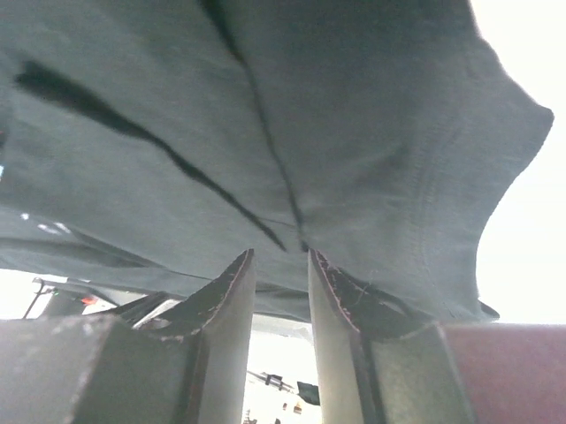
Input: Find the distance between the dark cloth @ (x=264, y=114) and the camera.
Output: 11.1 cm
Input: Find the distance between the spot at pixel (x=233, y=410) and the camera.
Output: 8.3 cm
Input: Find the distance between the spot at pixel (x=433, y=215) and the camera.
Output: 13.2 cm
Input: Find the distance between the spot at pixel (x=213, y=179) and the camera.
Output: 14.9 cm
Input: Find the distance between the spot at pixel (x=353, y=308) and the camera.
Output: 8.5 cm
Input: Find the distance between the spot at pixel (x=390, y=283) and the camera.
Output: 19.6 cm
